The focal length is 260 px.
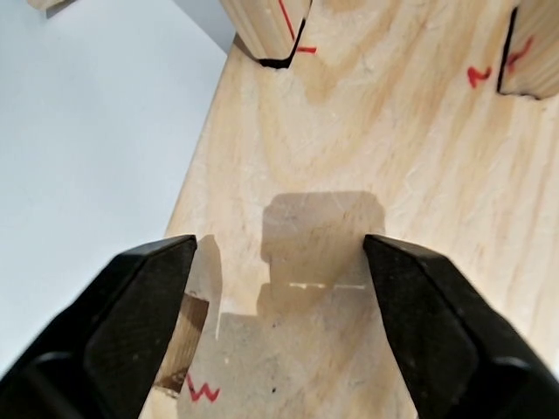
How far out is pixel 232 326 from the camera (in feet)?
0.355

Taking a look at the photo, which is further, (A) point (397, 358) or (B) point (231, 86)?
(B) point (231, 86)

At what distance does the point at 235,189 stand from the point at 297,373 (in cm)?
7.9

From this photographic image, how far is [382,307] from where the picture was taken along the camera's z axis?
88 millimetres

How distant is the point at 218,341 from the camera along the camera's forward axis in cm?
10.8

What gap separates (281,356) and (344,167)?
8.0 cm

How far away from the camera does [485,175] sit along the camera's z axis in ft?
0.332

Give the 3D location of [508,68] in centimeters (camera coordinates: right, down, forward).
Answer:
(8.8, -6.0, 10.0)

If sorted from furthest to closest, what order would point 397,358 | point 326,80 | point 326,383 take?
point 326,80 > point 326,383 > point 397,358

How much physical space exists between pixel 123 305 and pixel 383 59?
133 millimetres

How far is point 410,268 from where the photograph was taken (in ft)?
0.233

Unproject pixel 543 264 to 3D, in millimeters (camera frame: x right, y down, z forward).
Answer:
(94, 14, 93)

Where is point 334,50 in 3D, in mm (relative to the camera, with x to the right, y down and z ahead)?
(26, -80, 121)

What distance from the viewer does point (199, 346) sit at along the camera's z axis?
0.109 m

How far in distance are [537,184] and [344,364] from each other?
9.7 centimetres

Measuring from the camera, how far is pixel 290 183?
0.375 feet

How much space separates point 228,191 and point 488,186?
104 millimetres

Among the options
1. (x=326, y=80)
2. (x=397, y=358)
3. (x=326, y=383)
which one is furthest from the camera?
(x=326, y=80)

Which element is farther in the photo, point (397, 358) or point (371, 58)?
point (371, 58)

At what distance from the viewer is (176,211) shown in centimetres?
12.5

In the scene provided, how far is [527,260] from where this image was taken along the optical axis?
0.310ft

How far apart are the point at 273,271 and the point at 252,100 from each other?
81 mm
